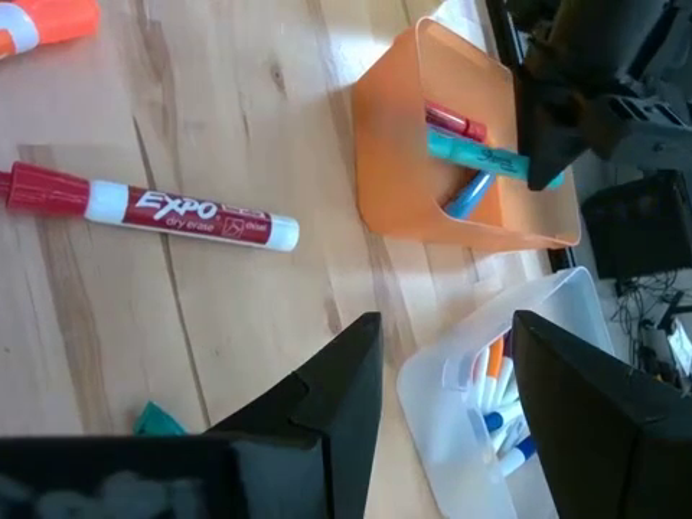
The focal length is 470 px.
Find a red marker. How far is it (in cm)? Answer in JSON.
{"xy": [38, 189], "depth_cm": 16.7}
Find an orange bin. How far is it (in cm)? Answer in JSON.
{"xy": [433, 67], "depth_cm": 31.9}
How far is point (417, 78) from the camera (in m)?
0.26
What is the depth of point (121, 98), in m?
0.21
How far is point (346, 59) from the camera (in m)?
0.32
